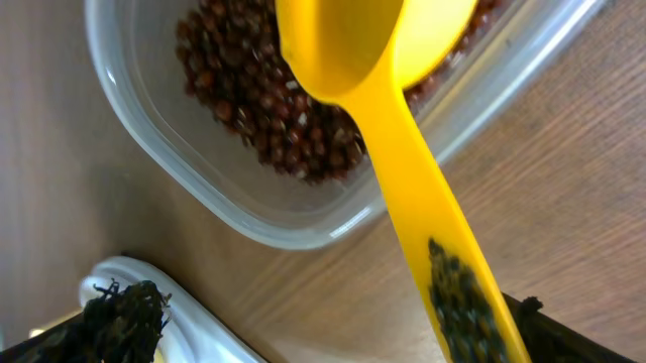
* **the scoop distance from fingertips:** 8.0 cm.
